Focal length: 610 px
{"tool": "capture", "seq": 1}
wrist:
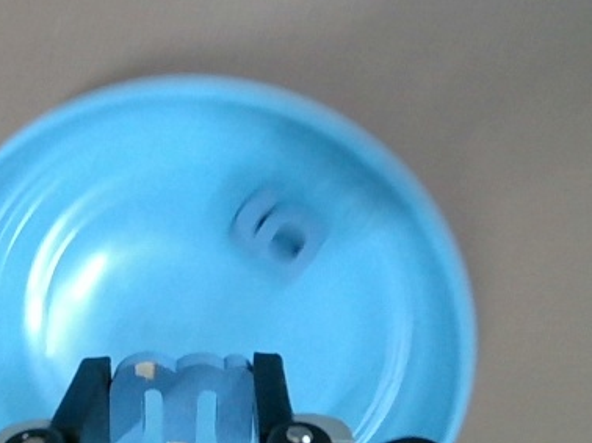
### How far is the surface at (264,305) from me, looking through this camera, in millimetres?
236 millimetres

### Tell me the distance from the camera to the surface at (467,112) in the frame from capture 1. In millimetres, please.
226 millimetres

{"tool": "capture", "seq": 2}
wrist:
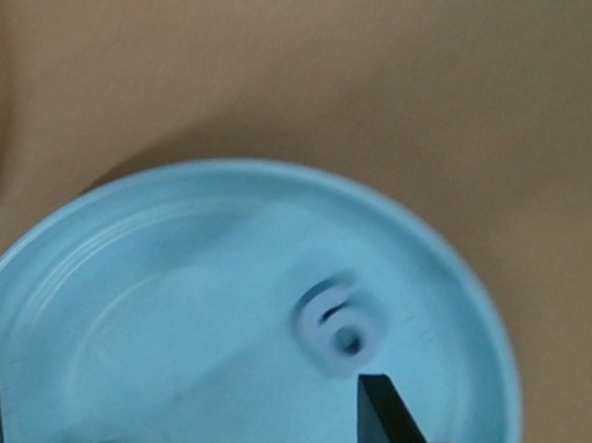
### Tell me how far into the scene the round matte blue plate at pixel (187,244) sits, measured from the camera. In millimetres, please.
210 millimetres

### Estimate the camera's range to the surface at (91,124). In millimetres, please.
199 millimetres

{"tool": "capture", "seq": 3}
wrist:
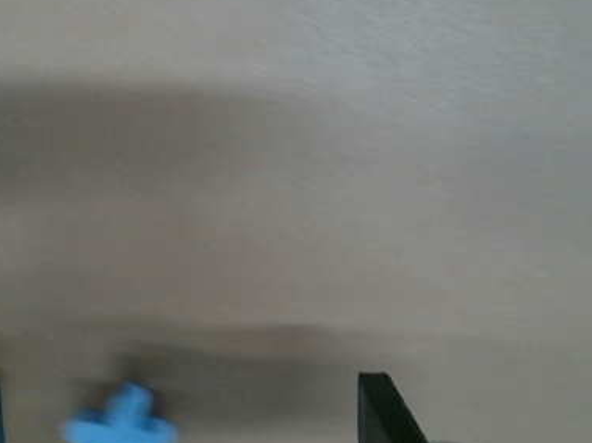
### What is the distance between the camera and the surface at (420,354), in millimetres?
191 millimetres

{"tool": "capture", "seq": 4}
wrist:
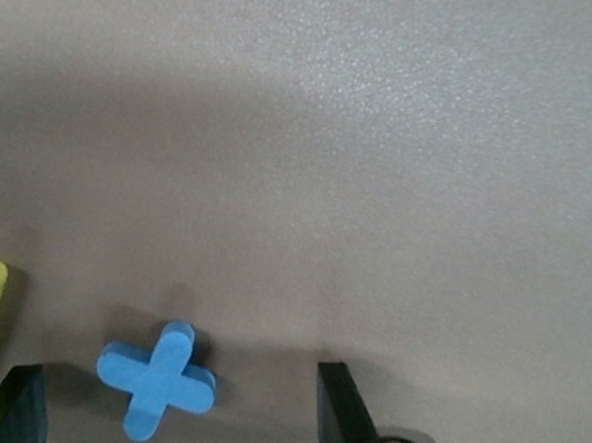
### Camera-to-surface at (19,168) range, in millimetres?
139 millimetres

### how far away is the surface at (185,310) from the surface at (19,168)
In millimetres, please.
54 millimetres

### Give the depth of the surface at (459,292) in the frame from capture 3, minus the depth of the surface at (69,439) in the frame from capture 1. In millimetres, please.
67 millimetres

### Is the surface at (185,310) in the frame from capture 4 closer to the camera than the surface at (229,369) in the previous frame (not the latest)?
yep

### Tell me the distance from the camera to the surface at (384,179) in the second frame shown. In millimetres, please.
219 millimetres

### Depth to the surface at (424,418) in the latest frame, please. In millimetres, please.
168 millimetres

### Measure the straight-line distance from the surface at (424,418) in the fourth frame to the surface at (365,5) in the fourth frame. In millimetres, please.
107 millimetres

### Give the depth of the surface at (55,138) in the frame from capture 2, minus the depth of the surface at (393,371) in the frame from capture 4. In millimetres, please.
34 millimetres

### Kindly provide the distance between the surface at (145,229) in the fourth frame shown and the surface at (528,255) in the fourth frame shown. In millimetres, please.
97 millimetres

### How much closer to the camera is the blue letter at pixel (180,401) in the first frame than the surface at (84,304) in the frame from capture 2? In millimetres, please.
65 millimetres

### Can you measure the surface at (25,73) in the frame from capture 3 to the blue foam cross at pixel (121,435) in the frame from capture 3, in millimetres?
108 millimetres

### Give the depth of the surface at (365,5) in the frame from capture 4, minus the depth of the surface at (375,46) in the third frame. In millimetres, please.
-25 millimetres

